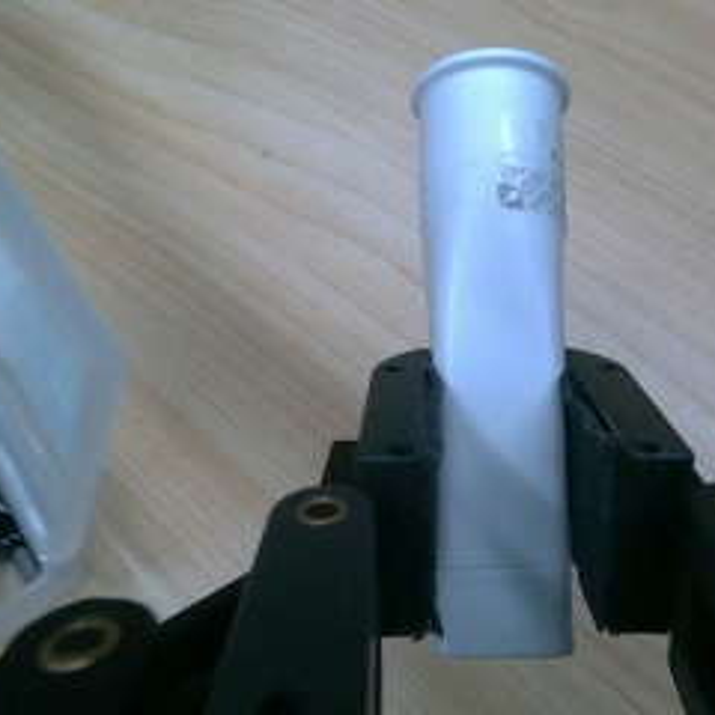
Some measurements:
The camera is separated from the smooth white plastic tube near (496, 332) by 4 in.
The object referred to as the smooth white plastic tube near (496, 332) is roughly 3 in long.
